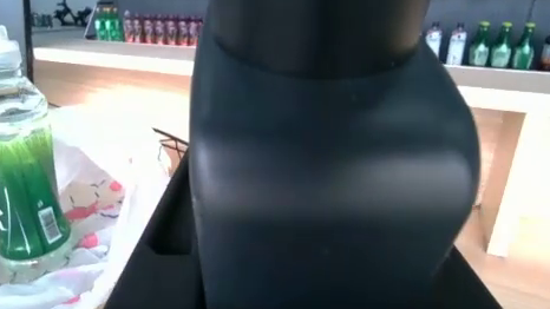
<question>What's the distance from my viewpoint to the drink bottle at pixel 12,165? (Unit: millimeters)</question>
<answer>around 333 millimeters</answer>
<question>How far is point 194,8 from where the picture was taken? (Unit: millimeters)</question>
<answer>around 2115 millimeters</answer>
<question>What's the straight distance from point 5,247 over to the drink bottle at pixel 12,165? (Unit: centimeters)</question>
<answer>around 8.6 centimeters</answer>
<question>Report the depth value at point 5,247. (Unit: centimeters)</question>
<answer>around 35.6 centimeters</answer>
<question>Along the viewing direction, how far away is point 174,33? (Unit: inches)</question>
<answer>around 79.7 inches</answer>
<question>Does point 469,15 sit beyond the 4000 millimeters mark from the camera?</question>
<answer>no</answer>
